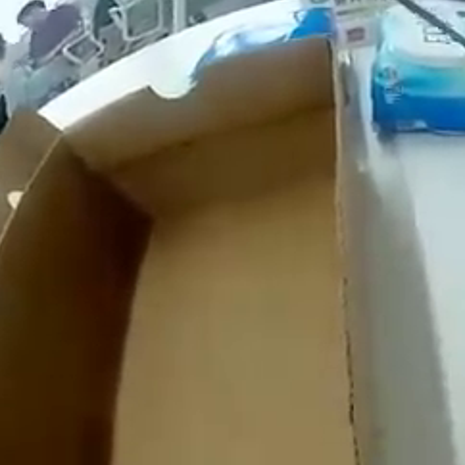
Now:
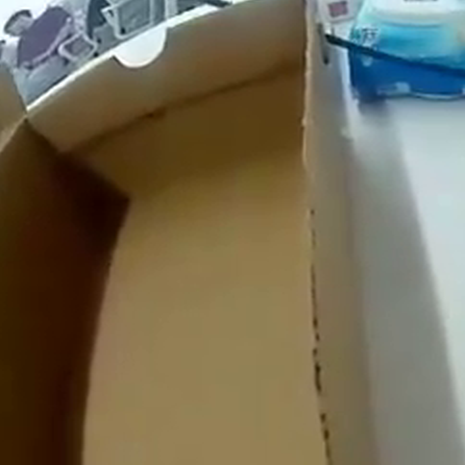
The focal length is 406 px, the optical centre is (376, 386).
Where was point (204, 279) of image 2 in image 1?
[232, 296]
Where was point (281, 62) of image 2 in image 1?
[307, 104]
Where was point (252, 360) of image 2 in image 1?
[279, 374]
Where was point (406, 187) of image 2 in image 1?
[419, 219]
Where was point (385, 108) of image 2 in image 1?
[400, 138]
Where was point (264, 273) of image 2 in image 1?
[289, 295]
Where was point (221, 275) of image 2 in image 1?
[249, 294]
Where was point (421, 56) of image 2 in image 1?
[438, 96]
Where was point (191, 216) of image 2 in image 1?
[218, 234]
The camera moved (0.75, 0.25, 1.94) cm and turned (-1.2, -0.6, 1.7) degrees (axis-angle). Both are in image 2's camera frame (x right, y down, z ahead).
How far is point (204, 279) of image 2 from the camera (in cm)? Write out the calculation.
In image 1: (232, 296)
Lens distortion: too large to triangulate
Estimated depth ≈ 16.4 cm
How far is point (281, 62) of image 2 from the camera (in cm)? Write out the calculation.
In image 1: (307, 104)
Lens distortion: too large to triangulate
Estimated depth ≈ 13.5 cm
